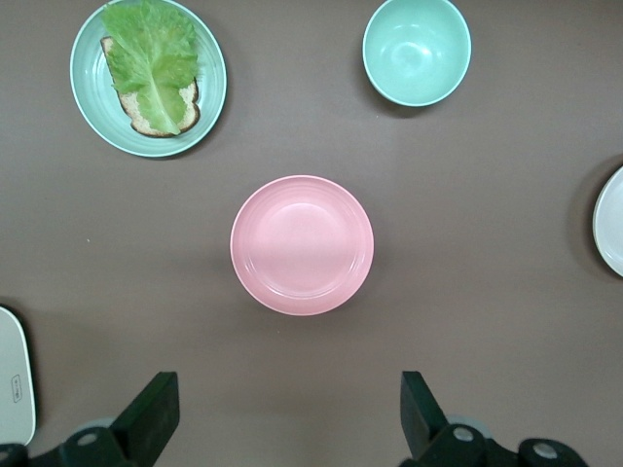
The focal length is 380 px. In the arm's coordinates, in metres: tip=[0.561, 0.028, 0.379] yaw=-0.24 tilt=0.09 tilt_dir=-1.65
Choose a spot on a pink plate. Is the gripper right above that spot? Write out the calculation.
Pink plate: pixel (301, 243)
Going straight down, the gripper lands at: (303, 232)
Offset right in the image: about -0.003 m
Offset up in the image: about -0.016 m
Image right, in the arm's axes = (cos(yaw), sin(yaw)) = (cos(-0.24), sin(-0.24)) = (0.971, -0.238)
Image up, in the arm's axes = (-sin(yaw), cos(yaw)) = (0.238, 0.971)
Move = offset right * image right + offset up * image up = -0.003 * (0.971, -0.238) + (-0.016) * (0.238, 0.971) = (-0.007, -0.015) m
New position = tip + move = (0.561, 0.028) + (-0.007, -0.015) = (0.554, 0.013) m
Distance to move = sqrt((-0.007)^2 + (-0.015)^2) = 0.017 m
Lined up (within 0.02 m)? 0.017 < 0.02, so yes
